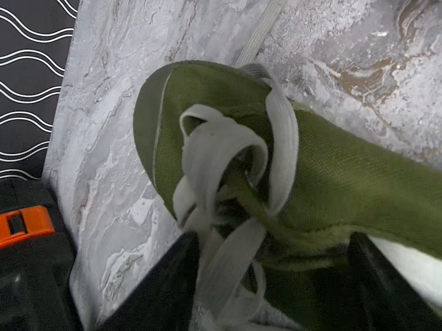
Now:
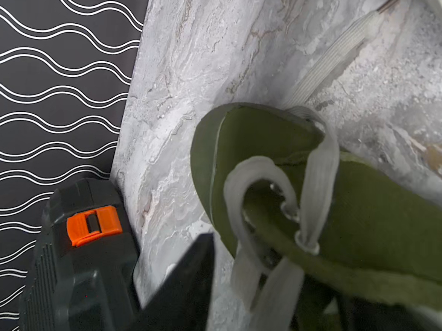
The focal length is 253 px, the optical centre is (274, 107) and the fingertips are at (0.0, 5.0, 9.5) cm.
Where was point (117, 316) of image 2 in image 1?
[47, 325]
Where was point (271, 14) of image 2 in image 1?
out of view
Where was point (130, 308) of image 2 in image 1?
[65, 315]
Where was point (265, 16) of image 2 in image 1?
out of view
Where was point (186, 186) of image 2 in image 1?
[126, 167]
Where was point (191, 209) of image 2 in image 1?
[132, 189]
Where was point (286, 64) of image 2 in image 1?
[221, 23]
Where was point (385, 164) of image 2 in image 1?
[309, 96]
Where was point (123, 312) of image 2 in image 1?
[56, 320]
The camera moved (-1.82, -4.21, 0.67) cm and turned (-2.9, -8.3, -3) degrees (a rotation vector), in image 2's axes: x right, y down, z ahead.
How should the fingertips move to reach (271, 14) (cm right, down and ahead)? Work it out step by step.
Same point in image 1: out of view, so can't triangulate
Estimated depth ≈ 20.1 cm
Right of the camera ≈ -0.3 cm
Down from the camera ≈ -6.9 cm
Offset = (right, down, depth) - fingertips = (-0.3, -6.9, 20.1) - (0.0, 5.0, 9.5) = (-0.3, -11.9, 10.6) cm
If I closed now, would that point be between the fingertips? no
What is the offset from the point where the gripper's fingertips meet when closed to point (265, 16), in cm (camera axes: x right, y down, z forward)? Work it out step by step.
Same point in image 1: out of view, so can't triangulate
Estimated depth ≈ 20.4 cm
Right of the camera ≈ -0.7 cm
Down from the camera ≈ -6.8 cm
Offset = (right, down, depth) - fingertips = (-0.7, -6.8, 20.4) - (0.0, 5.0, 9.5) = (-0.7, -11.8, 10.9) cm
If I closed now, would that point be between the fingertips? no
